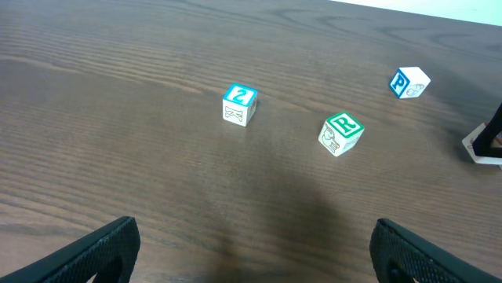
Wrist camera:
Query: How far must I push the gripper forward so the fingertips line up with the white block @ (241,97) in centimetres? No need to be exact.
Result: The fingertips would come level with the white block @ (241,97) after a forward move of 19 cm.
Query: The white block @ (241,97) is to the right of the end effector, true? Write 1 for yes and 0 for no.
Result: 0
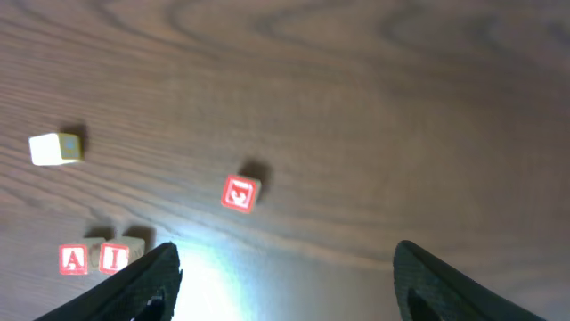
Query: How far must I push the gripper forward so the fingertips line up with the red block @ (74,263) in centimetres? No need to be exact.
Result: The fingertips would come level with the red block @ (74,263) after a forward move of 15 cm.
Query: The red block @ (74,263) is to the right of the end effector, true? Write 1 for yes and 0 for no.
Result: 0
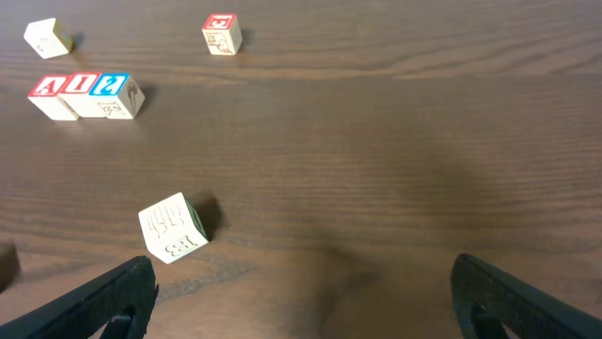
Query: How far must I push the gripper forward so the fingertips line up with the white block @ (222,33) in centimetres? No need to be exact.
Result: The fingertips would come level with the white block @ (222,33) after a forward move of 27 cm.
Query: The white block @ (222,33) is to the right of the end effector, true? Write 1 for yes and 0 for no.
Result: 0
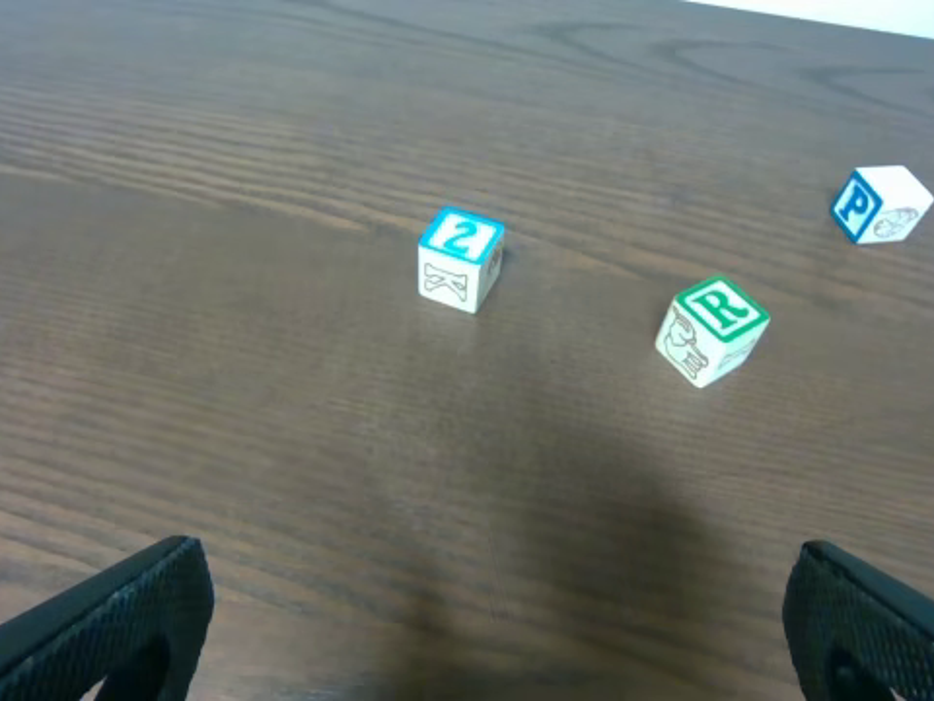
Query: How far must I push the gripper forward so the fingertips line up with the white block @ (460,242) in centimetres? No need to be exact.
Result: The fingertips would come level with the white block @ (460,242) after a forward move of 19 cm.
Query: The white block @ (460,242) is to the right of the end effector, true? Write 1 for yes and 0 for no.
Result: 0
